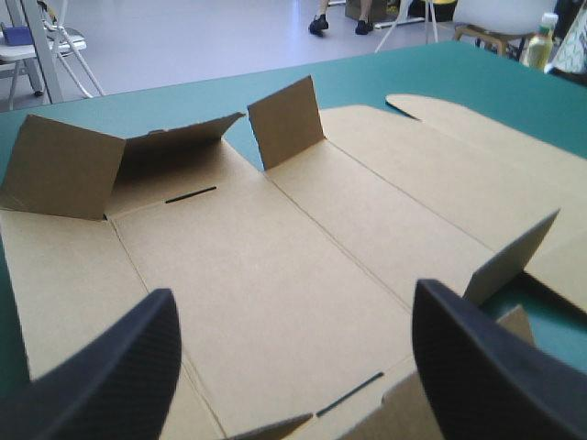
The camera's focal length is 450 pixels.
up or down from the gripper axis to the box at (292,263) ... Down.
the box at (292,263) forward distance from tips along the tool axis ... 27.2 cm.
